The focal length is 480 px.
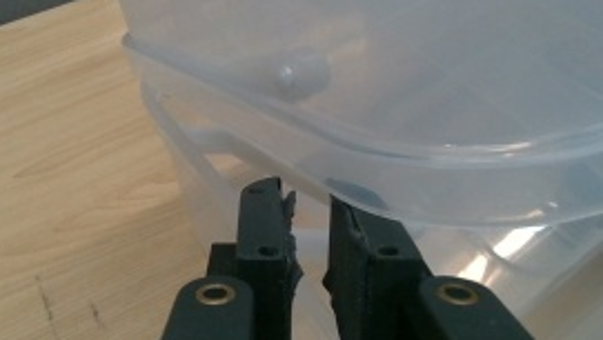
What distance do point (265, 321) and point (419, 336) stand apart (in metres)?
0.024

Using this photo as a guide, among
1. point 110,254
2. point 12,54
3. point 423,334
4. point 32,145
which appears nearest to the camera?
point 423,334

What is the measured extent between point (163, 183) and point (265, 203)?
20.6 centimetres

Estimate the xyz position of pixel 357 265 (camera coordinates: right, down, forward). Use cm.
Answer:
(0.9, 1.7, 8.5)

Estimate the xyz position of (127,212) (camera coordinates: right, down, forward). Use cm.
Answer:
(-10.4, 2.5, 27.9)

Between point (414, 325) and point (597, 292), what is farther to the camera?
point (597, 292)

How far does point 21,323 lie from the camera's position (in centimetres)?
23.0

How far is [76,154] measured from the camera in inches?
12.06

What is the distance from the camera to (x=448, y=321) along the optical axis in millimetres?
67

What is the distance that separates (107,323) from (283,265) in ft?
0.628

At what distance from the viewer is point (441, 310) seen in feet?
0.229

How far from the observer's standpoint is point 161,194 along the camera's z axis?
0.288 m

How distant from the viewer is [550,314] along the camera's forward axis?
0.256m

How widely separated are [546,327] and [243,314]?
0.769 feet

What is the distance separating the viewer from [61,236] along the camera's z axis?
265 mm

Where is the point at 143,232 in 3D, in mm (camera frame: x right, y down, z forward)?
(-91, 36, 270)

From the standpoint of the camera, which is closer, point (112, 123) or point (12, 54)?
point (112, 123)

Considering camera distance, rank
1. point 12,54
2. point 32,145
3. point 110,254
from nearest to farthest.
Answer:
point 110,254, point 32,145, point 12,54

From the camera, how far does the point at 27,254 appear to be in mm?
256

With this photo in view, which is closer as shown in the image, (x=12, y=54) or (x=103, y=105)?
(x=103, y=105)

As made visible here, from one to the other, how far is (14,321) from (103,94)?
6.89 inches

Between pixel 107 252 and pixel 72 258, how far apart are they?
2.0 centimetres

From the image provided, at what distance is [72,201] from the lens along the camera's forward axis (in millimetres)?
281
